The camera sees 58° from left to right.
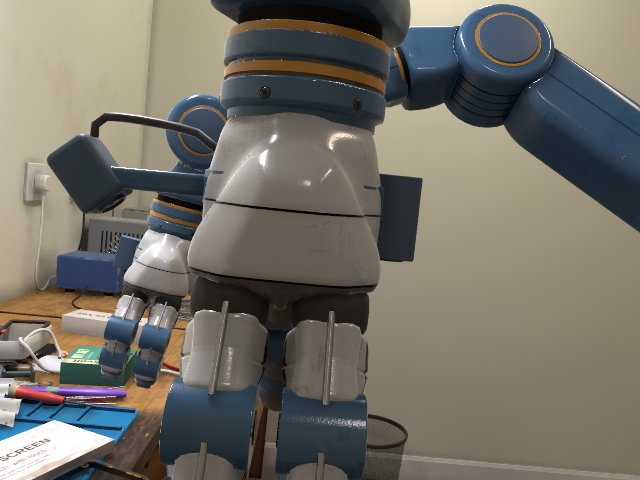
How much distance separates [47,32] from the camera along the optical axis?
4.185 feet

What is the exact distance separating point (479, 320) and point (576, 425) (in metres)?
0.550

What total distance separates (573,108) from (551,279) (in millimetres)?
1716

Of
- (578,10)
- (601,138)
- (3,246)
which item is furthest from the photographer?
(578,10)

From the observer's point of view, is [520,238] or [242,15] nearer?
[242,15]

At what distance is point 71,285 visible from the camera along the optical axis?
52.83 inches

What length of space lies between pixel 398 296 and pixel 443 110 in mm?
690

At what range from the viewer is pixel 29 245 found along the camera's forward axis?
4.230ft

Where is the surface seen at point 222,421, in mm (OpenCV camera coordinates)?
(-25, 47, 150)

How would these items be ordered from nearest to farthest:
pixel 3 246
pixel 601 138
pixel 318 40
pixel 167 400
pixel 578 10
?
1. pixel 167 400
2. pixel 318 40
3. pixel 601 138
4. pixel 3 246
5. pixel 578 10

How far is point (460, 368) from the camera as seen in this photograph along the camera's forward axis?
2149mm

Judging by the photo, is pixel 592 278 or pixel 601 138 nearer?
pixel 601 138

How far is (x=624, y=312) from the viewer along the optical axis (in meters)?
2.144

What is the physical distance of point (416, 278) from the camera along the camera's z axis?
6.953 feet

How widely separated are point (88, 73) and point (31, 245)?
0.504 metres

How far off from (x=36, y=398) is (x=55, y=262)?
82.8 cm

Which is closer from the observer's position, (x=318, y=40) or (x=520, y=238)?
(x=318, y=40)

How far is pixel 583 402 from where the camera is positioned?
7.113ft

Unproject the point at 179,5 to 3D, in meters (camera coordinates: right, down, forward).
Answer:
(-0.492, -0.821, 2.027)

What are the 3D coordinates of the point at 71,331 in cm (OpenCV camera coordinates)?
(-43.7, 16.1, 101.8)

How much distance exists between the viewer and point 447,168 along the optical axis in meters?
2.089

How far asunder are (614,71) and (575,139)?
1802 millimetres

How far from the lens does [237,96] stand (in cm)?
19.0
